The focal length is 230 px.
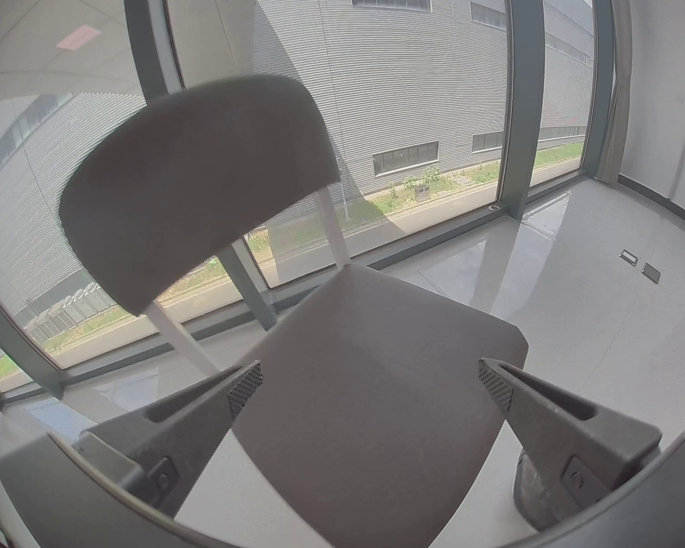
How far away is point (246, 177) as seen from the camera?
0.283 metres

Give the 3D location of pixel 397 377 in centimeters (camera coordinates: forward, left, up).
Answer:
(29.0, -7.1, -13.7)

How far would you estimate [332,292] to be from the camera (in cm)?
43.3

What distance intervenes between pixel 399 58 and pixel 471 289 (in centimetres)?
95.8

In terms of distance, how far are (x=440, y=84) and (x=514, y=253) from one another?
2.837 ft

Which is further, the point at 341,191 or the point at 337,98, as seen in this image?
the point at 341,191

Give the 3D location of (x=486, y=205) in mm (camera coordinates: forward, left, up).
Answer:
(1219, -874, 402)

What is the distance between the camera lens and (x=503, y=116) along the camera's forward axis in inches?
35.49

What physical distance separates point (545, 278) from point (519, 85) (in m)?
0.971

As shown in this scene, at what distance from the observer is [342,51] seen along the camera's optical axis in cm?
55.7

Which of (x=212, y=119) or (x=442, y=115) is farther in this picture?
(x=442, y=115)

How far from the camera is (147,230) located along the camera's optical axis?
0.222 metres

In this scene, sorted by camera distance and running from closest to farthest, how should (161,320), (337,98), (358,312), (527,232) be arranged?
(161,320), (358,312), (337,98), (527,232)

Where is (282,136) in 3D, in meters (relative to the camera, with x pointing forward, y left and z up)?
(0.296, 0.089, 0.194)

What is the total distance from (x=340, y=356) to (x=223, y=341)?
29.77 inches

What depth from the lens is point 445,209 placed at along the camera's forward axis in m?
1.128

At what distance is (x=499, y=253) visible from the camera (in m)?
1.004

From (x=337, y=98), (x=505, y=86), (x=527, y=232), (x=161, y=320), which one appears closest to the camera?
(x=161, y=320)

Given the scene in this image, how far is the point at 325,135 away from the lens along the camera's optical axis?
343mm

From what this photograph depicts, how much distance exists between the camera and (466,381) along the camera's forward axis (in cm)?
26.2

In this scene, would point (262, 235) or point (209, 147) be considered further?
point (262, 235)

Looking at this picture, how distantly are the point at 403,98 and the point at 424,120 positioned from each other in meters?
0.139

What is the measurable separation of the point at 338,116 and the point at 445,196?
678 millimetres
